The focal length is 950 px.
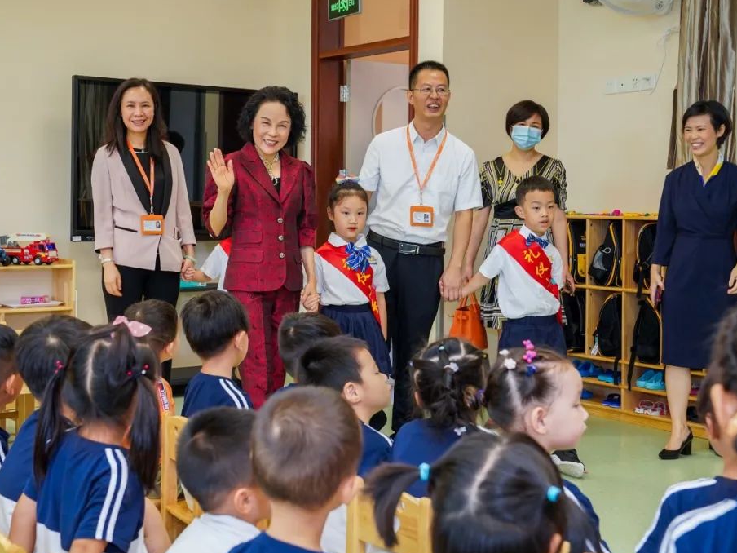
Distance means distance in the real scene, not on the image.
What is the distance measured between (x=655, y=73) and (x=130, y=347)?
4007mm

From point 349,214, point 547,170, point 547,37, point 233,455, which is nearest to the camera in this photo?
point 233,455

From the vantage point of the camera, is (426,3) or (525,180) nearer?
(525,180)

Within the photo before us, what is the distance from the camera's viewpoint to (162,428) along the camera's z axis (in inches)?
94.9

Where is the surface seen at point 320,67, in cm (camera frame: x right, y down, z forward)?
(-31, -136, 620)

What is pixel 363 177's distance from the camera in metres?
4.31

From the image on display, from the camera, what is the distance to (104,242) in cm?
392

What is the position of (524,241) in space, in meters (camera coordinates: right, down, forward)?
(0.66, -0.15, 4.00)

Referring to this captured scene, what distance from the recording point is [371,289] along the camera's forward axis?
4025 millimetres

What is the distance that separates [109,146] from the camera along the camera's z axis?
3948 millimetres

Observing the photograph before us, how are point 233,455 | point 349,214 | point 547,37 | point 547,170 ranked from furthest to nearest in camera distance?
point 547,37 → point 547,170 → point 349,214 → point 233,455

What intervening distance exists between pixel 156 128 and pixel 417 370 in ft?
7.01

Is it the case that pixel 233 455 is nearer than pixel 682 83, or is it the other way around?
pixel 233 455

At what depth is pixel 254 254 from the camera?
3.56 meters

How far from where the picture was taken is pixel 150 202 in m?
4.03

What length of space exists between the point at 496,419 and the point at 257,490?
2.17ft

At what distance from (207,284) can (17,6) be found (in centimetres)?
204

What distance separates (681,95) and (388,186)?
1735 mm

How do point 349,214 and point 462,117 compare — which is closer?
point 349,214

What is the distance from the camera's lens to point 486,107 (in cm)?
543

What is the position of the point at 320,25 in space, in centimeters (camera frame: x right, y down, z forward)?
(-31, -163, 618)

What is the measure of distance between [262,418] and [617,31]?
4.52 m

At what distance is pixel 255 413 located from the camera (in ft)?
5.94
